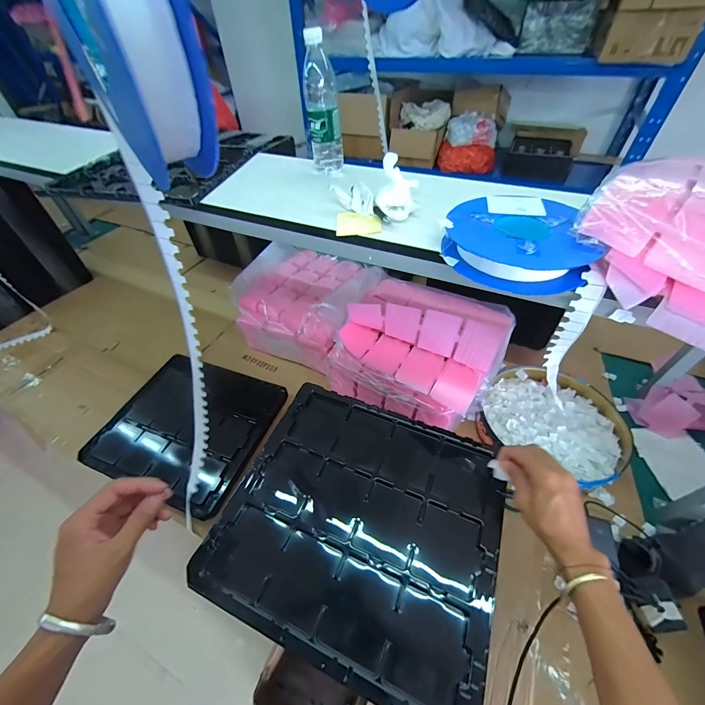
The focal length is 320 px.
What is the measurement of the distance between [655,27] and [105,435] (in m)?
2.245

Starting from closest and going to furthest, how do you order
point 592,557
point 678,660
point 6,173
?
1. point 592,557
2. point 678,660
3. point 6,173

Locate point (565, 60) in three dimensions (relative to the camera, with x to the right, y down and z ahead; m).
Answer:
(1.011, -1.383, 1.500)

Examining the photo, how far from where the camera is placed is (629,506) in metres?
0.660

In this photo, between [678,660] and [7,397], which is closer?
[678,660]

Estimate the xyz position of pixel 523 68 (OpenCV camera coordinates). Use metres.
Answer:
(0.865, -1.436, 1.597)

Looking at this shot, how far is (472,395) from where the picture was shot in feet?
2.085

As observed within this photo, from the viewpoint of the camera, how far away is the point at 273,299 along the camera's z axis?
2.862ft

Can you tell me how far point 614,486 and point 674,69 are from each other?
65.19 inches

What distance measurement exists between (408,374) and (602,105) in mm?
2215

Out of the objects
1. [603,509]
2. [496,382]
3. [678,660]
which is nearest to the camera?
[678,660]

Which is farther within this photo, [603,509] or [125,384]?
[125,384]

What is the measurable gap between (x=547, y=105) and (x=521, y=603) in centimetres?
251.4

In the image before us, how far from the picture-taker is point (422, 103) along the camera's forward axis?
1859 millimetres

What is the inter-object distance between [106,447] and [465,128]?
217.6 cm

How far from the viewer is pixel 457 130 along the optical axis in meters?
1.807

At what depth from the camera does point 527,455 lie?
0.421m

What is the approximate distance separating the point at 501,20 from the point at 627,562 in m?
2.157

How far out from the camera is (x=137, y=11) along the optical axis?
15.4 centimetres

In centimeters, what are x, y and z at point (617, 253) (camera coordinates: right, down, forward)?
(32.2, -12.0, 38.5)

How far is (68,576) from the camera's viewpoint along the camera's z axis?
284mm

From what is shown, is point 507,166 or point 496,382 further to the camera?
point 507,166

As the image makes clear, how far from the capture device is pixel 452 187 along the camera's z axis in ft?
1.943
